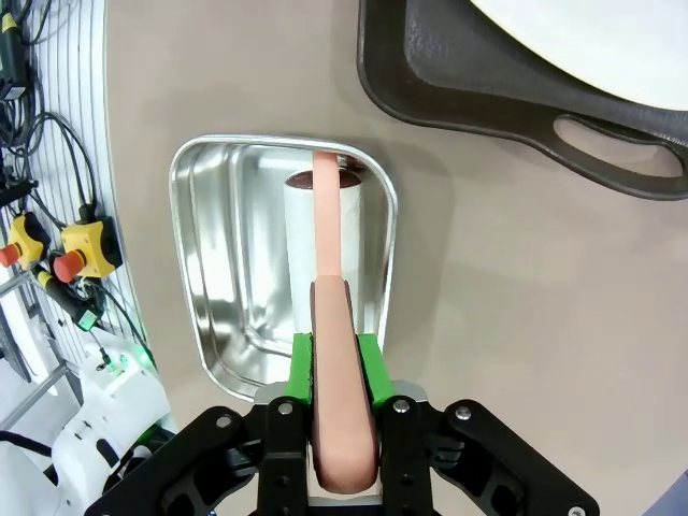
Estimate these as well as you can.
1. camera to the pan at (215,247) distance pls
approx. 9.9 inches
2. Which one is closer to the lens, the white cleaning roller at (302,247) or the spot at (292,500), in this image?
the spot at (292,500)
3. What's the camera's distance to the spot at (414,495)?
approx. 2.9 inches
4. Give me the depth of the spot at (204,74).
approx. 8.9 inches
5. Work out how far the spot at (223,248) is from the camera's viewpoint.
approx. 10.2 inches
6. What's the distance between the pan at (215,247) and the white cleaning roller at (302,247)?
approx. 3.5 inches
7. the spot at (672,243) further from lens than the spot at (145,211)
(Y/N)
N
